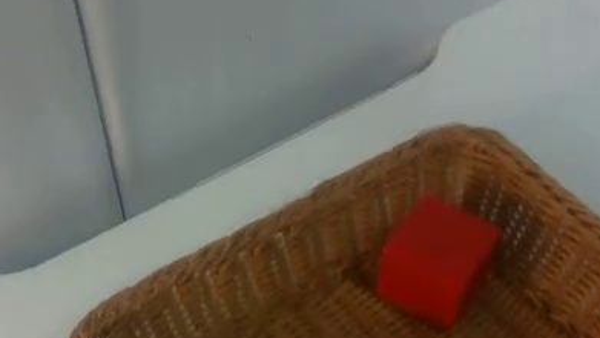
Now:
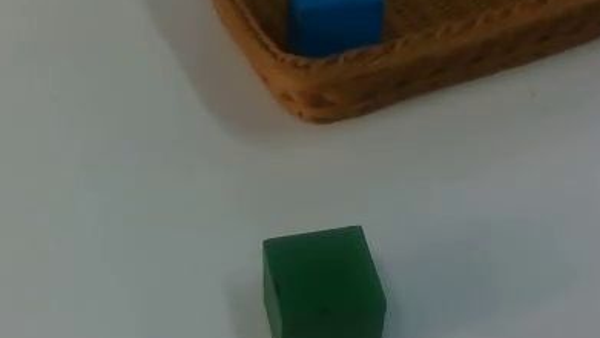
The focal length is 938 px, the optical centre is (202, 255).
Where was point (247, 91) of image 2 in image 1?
out of view
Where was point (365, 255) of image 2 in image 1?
out of view
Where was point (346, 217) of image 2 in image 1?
out of view
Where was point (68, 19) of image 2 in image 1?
out of view
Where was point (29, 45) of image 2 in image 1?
out of view
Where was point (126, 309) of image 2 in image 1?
out of view
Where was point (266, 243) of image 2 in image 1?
out of view
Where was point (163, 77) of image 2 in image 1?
out of view
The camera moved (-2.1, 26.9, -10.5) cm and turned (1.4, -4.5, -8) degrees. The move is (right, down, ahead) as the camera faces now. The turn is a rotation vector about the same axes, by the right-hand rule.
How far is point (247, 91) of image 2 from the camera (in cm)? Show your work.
In image 1: out of view, so can't triangulate
Estimated depth ≈ 59.9 cm
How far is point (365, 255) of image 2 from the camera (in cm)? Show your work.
In image 1: out of view, so can't triangulate
Estimated depth ≈ 44.5 cm
